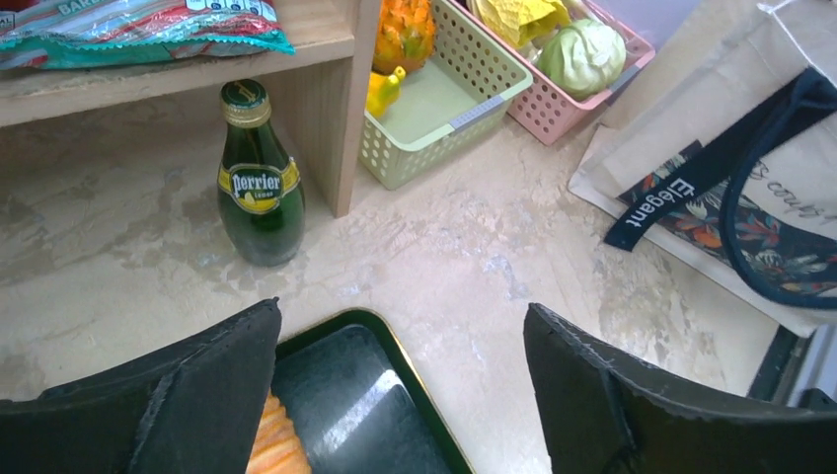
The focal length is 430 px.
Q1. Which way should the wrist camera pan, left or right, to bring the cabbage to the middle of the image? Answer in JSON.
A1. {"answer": "right"}

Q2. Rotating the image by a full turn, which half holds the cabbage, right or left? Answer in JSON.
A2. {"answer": "right"}

